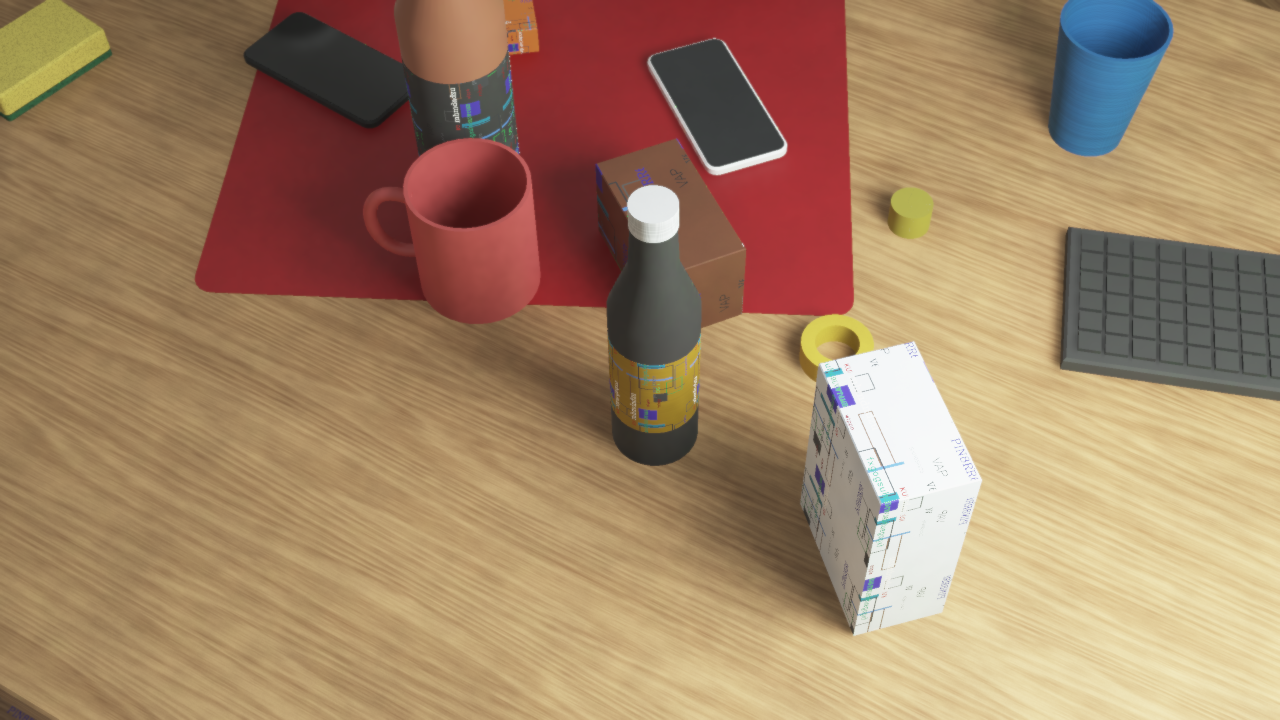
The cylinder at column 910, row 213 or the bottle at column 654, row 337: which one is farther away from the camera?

The cylinder.

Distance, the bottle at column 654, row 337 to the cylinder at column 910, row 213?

30.9 centimeters.

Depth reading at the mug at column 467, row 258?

108.9 centimeters.

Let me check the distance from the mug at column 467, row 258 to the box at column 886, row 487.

36.6 centimeters.

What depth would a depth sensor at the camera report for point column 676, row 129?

126.7 centimeters.

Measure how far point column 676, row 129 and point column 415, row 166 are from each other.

25.4 centimeters.

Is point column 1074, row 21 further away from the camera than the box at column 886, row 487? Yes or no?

Yes.

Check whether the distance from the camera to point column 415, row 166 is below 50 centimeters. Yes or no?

No.

